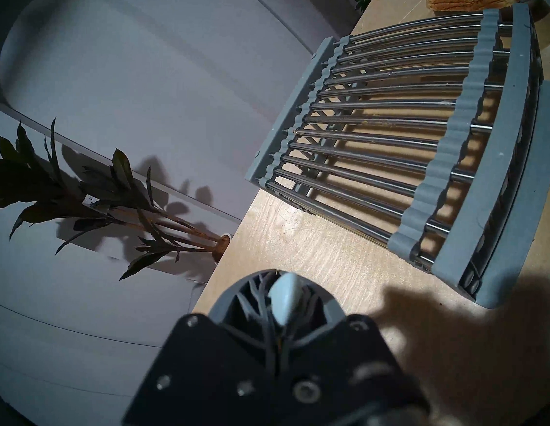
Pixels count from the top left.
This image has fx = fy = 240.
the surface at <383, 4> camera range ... 36.7 centimetres
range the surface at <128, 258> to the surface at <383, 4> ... 165.3 centimetres
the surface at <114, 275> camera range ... 152.4 centimetres
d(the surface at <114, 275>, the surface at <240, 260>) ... 157.8 centimetres
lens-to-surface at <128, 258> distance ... 139.6 centimetres
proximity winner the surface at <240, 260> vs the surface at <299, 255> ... the surface at <299, 255>
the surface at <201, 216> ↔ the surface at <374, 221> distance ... 143.3 centimetres
